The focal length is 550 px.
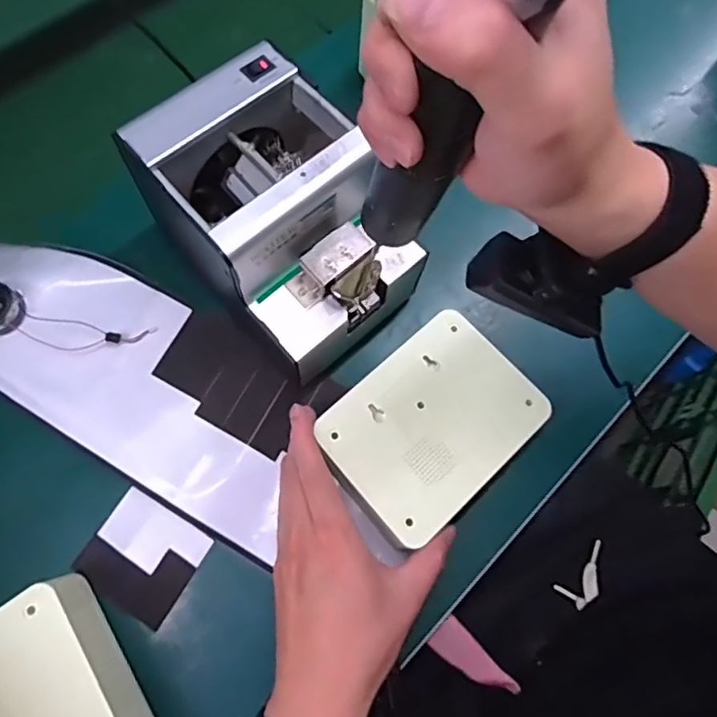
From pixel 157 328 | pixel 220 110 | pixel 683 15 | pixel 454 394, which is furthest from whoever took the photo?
pixel 683 15

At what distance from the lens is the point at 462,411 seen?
386 mm

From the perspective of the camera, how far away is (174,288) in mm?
449

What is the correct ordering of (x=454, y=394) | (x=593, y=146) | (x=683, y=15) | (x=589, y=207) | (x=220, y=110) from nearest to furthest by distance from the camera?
(x=593, y=146) < (x=589, y=207) < (x=220, y=110) < (x=454, y=394) < (x=683, y=15)

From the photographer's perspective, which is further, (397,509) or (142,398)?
(142,398)

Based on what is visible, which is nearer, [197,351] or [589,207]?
[589,207]

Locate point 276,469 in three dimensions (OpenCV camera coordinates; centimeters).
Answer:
(-6.2, 7.9, 41.6)

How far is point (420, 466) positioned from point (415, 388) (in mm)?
51

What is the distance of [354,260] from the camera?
1.181ft

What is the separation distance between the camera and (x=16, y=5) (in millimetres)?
554

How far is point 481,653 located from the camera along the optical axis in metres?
0.460

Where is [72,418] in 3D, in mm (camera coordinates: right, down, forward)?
(-216, 43, 409)

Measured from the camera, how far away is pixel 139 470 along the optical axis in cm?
40.1

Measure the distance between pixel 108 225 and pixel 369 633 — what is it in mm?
377

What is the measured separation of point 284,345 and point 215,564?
163 millimetres

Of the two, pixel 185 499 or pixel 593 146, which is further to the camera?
pixel 185 499

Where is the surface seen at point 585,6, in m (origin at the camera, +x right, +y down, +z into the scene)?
(0.072, -0.112, 0.167)

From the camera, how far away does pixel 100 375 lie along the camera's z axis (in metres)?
0.423

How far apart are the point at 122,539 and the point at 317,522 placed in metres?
0.151

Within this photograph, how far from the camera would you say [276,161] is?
410mm

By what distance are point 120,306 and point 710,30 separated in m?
0.774

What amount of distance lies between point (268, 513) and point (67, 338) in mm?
210

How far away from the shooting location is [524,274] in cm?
26.9
